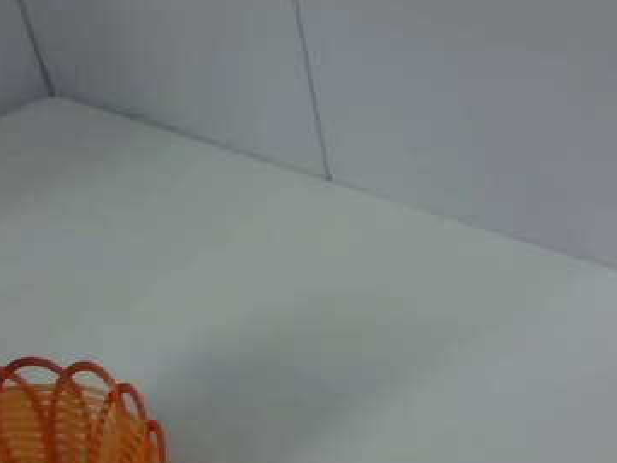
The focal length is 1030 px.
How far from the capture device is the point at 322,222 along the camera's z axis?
0.631 m

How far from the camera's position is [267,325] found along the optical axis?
0.543 meters

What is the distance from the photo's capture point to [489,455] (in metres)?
0.426

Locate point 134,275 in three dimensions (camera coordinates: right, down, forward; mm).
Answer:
(-105, 27, 618)

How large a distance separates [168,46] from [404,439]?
1.320 feet

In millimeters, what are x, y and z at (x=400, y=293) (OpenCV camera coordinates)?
(48, 32, 545)

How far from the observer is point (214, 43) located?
2.291 feet

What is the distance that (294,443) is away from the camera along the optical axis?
455 mm

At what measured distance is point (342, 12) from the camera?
1.925 ft

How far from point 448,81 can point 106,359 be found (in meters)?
0.231

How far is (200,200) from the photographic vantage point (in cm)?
69.1

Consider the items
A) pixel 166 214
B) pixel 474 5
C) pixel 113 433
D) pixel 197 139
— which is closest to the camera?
pixel 113 433

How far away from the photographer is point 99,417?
0.438m

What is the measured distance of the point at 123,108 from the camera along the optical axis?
0.845m

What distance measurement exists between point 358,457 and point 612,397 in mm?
110

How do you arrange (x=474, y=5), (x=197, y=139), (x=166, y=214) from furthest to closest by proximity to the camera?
(x=197, y=139), (x=166, y=214), (x=474, y=5)

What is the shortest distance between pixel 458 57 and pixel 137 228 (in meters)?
0.248

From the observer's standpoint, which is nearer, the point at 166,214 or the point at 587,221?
the point at 587,221

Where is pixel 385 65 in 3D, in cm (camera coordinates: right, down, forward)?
(4.2, -9.1, 58.0)

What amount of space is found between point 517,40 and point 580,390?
0.167m

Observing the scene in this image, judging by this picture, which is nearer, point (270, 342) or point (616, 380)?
point (616, 380)

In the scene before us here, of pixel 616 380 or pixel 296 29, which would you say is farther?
pixel 296 29

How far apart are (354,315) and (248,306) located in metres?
0.062
